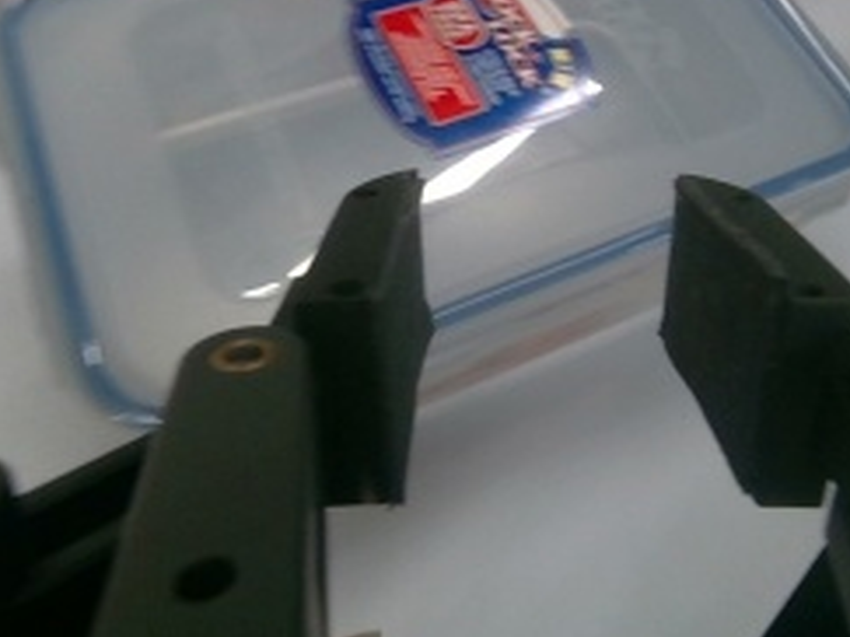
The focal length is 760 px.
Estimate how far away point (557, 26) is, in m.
0.19
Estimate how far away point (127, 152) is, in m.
0.16
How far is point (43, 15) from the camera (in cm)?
17.5
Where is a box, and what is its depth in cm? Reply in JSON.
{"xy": [421, 134], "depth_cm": 17.1}
